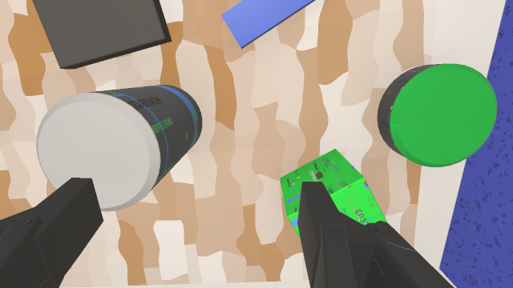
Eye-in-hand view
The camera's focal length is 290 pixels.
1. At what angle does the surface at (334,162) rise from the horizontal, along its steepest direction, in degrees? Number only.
90
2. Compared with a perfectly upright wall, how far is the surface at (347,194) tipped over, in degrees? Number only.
90
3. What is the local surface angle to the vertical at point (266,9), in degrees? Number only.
90
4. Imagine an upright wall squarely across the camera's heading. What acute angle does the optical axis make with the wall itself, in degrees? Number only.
14
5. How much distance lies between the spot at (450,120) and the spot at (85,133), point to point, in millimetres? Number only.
256
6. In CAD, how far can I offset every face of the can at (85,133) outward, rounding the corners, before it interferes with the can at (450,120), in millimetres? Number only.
159
